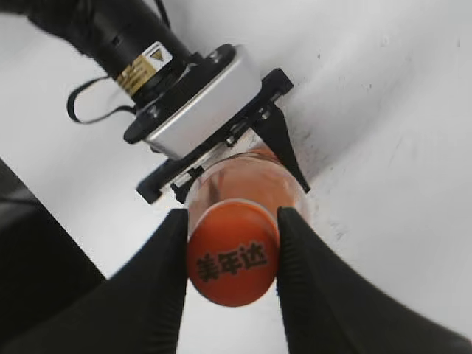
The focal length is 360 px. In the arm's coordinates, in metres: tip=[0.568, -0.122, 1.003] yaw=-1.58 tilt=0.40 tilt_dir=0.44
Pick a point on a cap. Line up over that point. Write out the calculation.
Cap: at (231, 262)
Where the gripper would land: (234, 239)
Error right in the image ≈ 0.003 m
Error up in the image ≈ -0.001 m
Image right, in the arm's axes = (cos(yaw), sin(yaw)) = (cos(-1.58), sin(-1.58)) = (-0.009, -1.000)
Image up, in the arm's axes = (-sin(yaw), cos(yaw)) = (1.000, -0.009)
Move = error right × image right + error up × image up = 0.003 × (-0.009, -1.000) + (-0.001) × (1.000, -0.009) = (-0.001, -0.003) m
Goal = tip + move = (0.568, -0.122) + (-0.001, -0.003) = (0.567, -0.125) m
Distance to move = √((-0.001)² + (-0.003)²) = 0.003 m
Lined up to begin with (within 0.02 m)? 0.003 < 0.02, so yes
